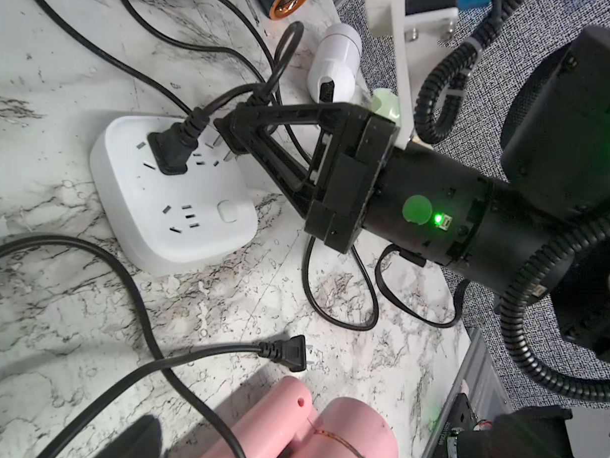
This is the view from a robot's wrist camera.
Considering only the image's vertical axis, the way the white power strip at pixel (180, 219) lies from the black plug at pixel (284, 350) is up.
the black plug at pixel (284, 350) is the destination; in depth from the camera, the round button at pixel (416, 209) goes farther
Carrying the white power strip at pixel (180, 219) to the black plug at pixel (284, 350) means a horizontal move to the right in the frame.
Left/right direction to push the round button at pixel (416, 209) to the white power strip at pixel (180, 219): left.
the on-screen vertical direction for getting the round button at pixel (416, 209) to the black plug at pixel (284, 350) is down
